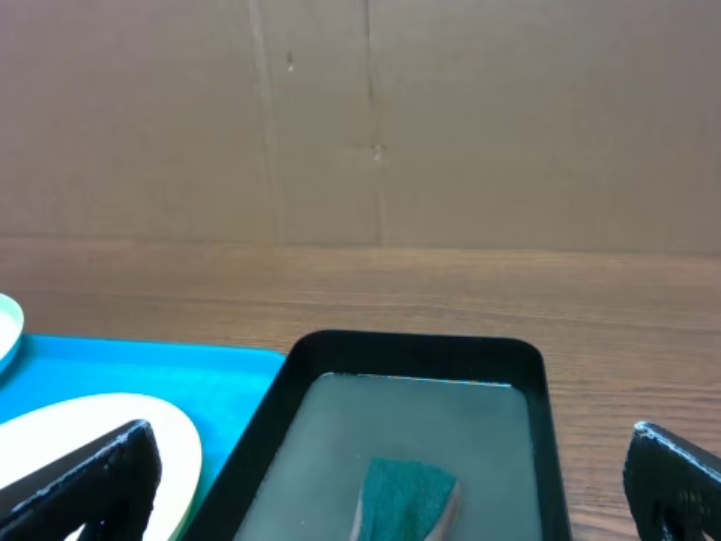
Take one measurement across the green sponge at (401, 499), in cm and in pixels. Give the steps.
True size ≈ 5.4 cm
Endpoints: (359, 499), (458, 499)
Size in the image = 458 - 359 = 99 px
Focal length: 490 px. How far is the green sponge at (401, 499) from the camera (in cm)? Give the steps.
Distance = focal length × true size / size in the image = 490 × 5.4 / 99 = 26.7 cm
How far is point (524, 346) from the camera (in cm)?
35.8
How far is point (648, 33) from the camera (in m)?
0.497
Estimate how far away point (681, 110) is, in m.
0.519
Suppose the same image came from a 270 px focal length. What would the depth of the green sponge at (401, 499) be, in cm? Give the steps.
Distance = focal length × true size / size in the image = 270 × 5.4 / 99 = 14.7 cm
